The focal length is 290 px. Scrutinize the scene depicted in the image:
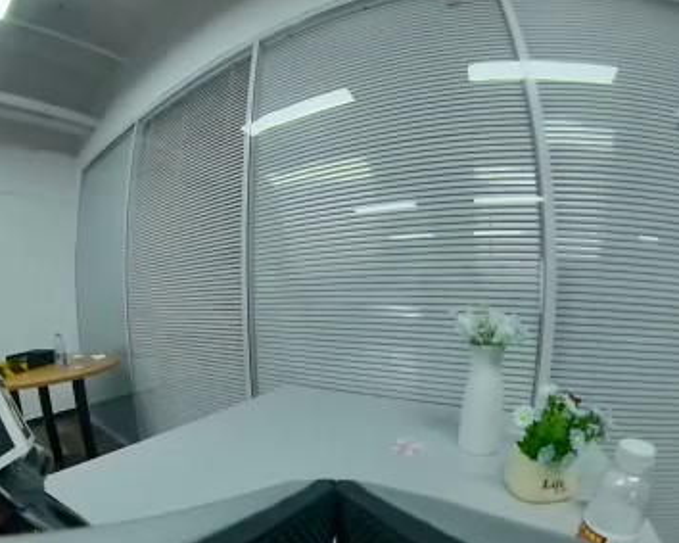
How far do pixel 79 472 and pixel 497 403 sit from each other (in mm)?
884

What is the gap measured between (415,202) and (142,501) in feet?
3.44

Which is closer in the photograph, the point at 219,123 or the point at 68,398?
the point at 219,123

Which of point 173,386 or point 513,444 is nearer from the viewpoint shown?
point 513,444

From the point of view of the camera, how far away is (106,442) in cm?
163.6

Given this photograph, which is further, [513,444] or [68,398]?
[68,398]

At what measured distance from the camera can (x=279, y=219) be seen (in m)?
1.19

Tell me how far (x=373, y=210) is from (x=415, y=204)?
14.7cm

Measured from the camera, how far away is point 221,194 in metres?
1.33

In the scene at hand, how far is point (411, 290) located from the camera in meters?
0.94

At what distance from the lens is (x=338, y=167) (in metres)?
1.09

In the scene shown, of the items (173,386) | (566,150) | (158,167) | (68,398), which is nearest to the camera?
(566,150)

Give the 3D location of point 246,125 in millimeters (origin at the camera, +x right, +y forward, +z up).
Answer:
(-418, 1284, 684)

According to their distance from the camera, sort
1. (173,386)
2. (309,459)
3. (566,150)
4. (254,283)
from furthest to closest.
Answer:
(173,386) → (254,283) → (566,150) → (309,459)

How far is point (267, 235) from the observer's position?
3.949 ft

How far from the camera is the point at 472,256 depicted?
86.9 cm

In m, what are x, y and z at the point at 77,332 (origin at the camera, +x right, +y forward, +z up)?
(-2.418, 2.080, -0.445)

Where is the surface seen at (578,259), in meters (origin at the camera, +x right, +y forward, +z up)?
(0.699, 0.728, 0.065)

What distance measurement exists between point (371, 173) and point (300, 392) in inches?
32.86

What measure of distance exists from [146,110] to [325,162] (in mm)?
1539

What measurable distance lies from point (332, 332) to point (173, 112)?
168.5 centimetres

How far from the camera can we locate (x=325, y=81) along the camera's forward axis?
1163mm

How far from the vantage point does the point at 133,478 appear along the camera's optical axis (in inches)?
14.98
